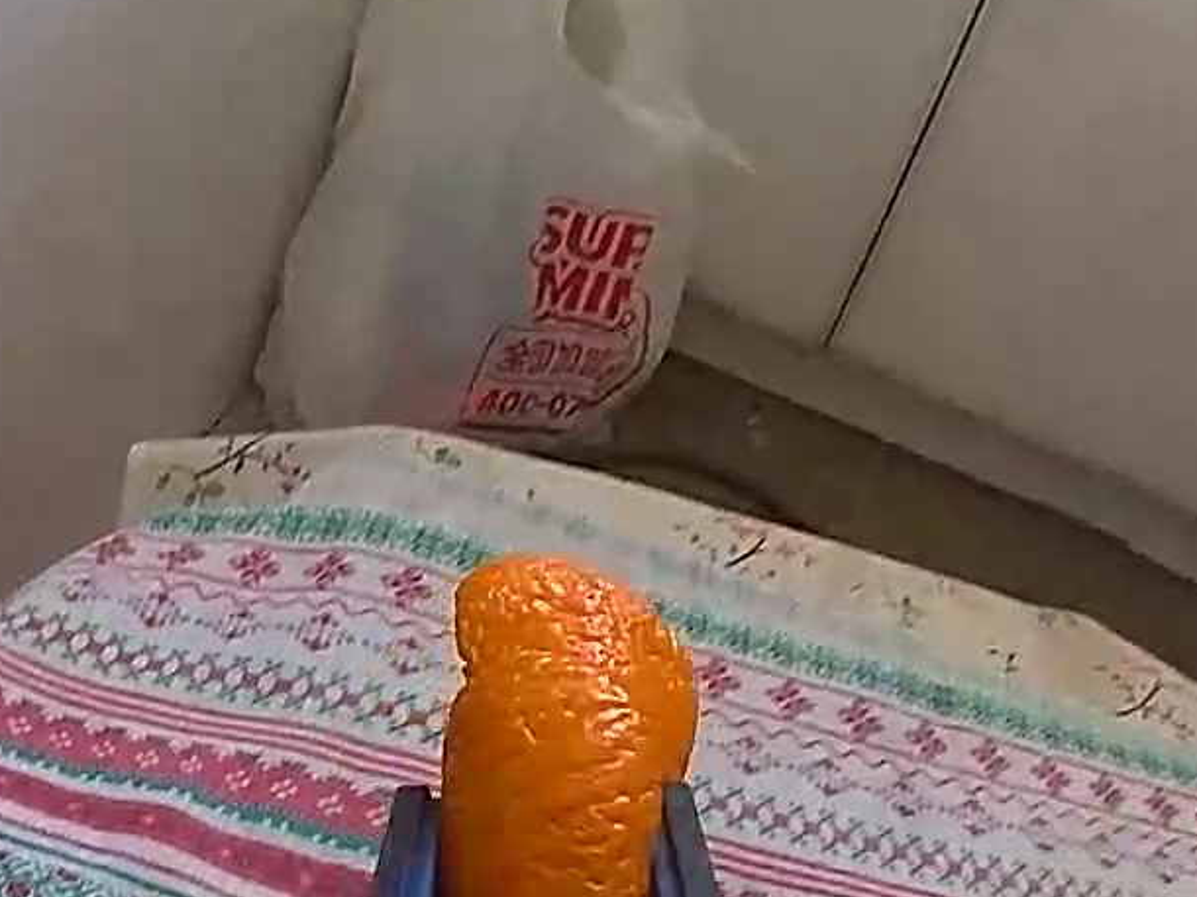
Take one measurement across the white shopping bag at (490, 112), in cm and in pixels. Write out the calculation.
Actual span ≈ 23.4 cm
Edge pixels: (353, 69), (695, 177)
Span in pixels = √((695 - 353)² + (177 - 69)²) = 359 px
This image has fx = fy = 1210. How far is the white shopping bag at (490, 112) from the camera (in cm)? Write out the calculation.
Depth = focal length × actual span / span in pixels = 1210 × 23.4 / 359 = 78.9 cm
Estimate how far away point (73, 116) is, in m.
0.49
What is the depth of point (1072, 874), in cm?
39.4
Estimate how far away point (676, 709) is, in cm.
12.7
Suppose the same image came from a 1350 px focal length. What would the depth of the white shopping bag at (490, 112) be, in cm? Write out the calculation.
Depth = focal length × actual span / span in pixels = 1350 × 23.4 / 359 = 88.0 cm
